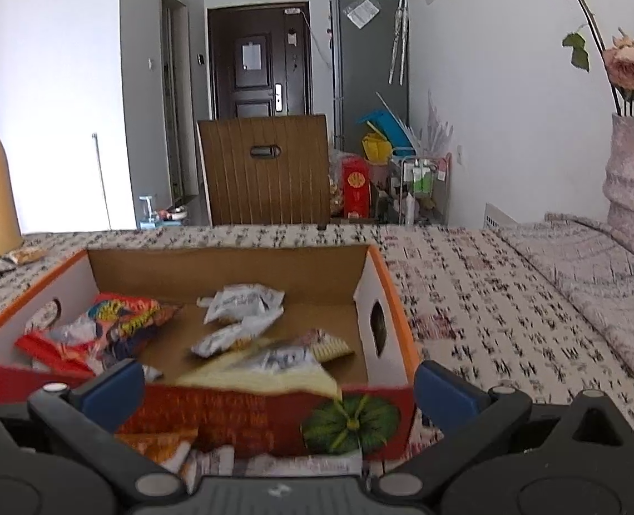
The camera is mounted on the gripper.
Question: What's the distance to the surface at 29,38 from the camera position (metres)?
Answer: Approx. 2.20 m

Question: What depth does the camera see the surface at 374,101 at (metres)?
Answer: Approx. 2.93 m

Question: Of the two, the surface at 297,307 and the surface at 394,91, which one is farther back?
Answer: The surface at 394,91

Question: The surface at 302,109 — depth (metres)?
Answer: Approx. 4.57 m

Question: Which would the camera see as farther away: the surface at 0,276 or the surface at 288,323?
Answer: The surface at 0,276

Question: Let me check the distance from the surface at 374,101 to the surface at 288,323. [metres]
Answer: Approx. 2.83 m

